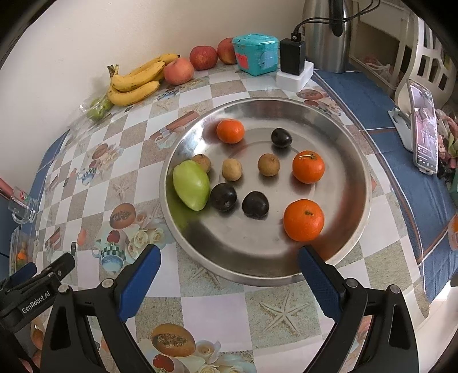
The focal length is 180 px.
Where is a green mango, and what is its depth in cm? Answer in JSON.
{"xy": [191, 185], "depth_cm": 17.3}
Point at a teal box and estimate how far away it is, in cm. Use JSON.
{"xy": [256, 54], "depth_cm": 25.8}
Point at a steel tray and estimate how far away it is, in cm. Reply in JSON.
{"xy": [258, 238], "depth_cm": 17.3}
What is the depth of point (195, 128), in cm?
21.7
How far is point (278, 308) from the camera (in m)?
0.14
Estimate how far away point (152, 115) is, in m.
0.30
